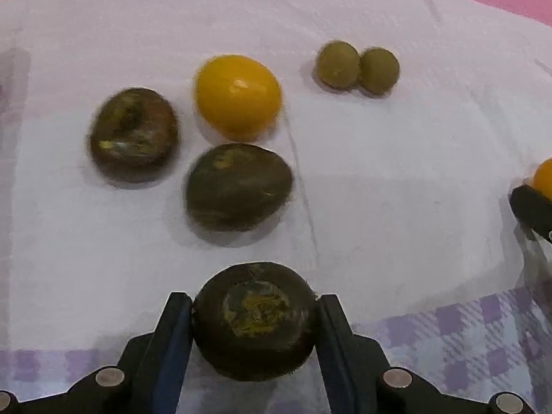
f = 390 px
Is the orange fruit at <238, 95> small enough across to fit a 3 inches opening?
yep
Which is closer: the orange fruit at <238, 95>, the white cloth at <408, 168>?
The orange fruit is closer to the camera.
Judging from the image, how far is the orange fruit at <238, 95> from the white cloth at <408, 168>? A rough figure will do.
Around 4 inches.
